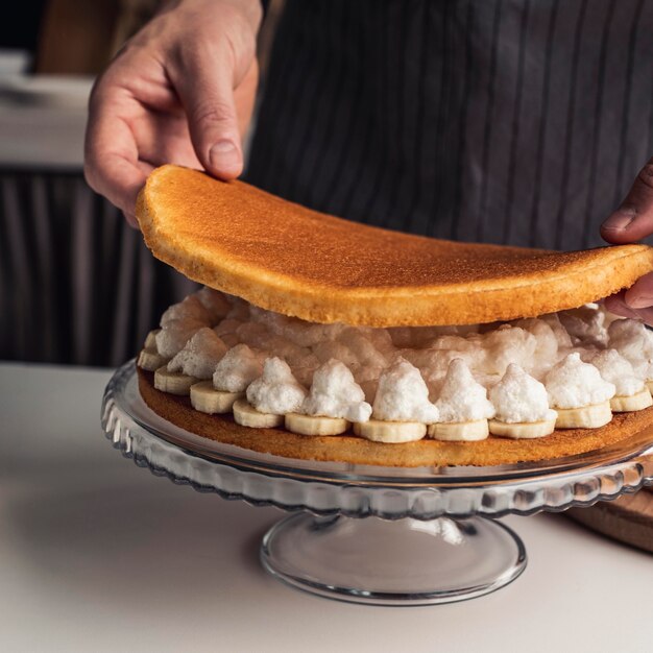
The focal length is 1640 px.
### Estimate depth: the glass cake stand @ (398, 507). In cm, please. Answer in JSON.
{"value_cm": 77.5}

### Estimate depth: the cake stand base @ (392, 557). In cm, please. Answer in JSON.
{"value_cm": 89.8}

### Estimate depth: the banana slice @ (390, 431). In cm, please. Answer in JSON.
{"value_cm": 79.4}

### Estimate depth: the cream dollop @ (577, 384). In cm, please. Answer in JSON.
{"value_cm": 82.5}

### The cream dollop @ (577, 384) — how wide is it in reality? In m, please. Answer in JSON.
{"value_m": 0.036}

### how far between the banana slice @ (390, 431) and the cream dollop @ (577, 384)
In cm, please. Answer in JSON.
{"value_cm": 10.3}

